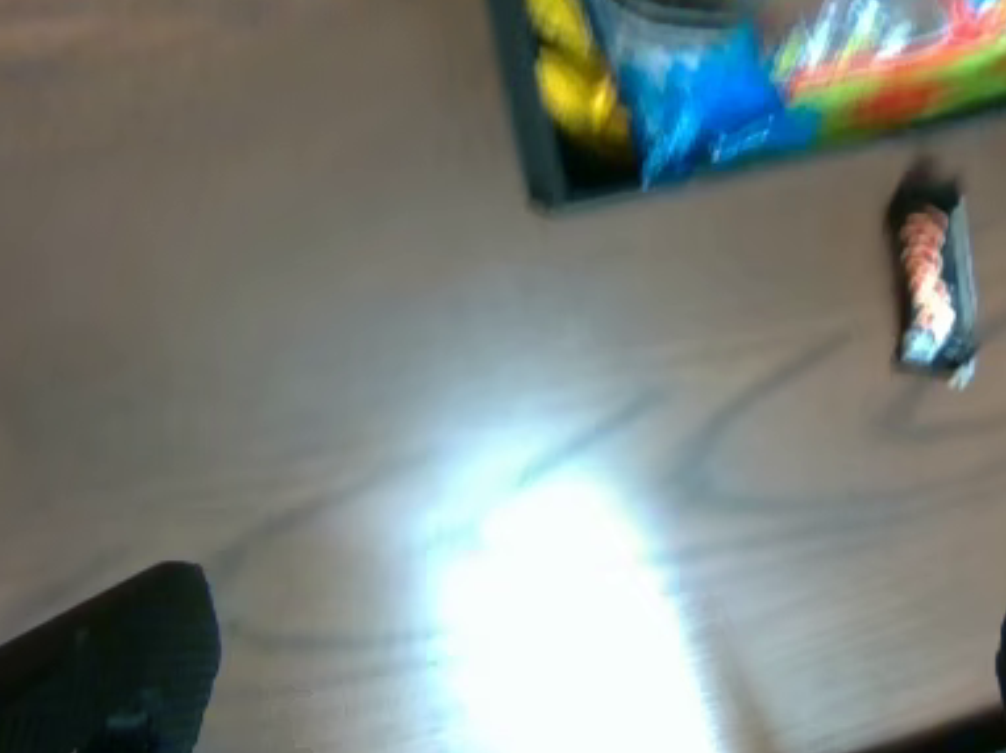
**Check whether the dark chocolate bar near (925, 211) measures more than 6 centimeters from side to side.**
no

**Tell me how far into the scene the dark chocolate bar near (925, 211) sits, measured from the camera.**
34.4 centimeters

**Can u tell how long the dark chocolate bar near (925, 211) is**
8.7 centimeters

